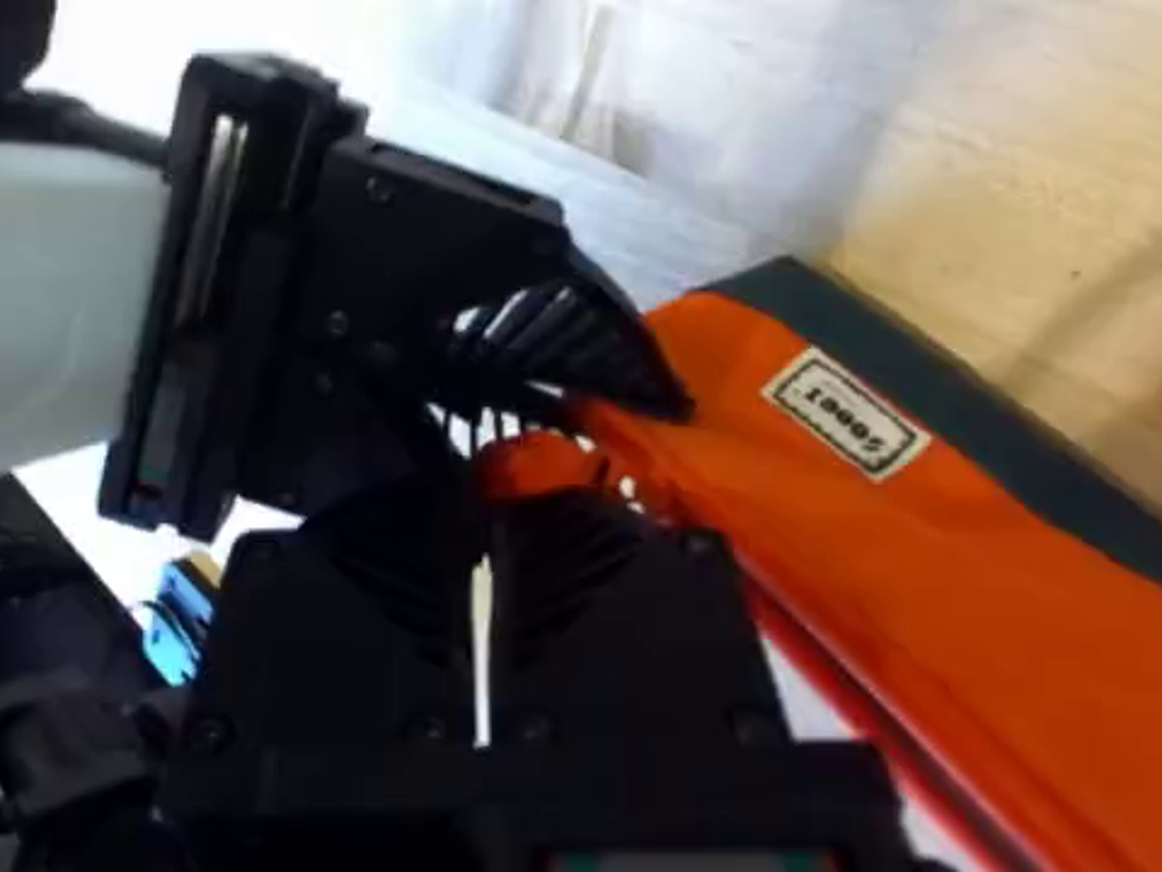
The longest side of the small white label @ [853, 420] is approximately 37 millimeters.
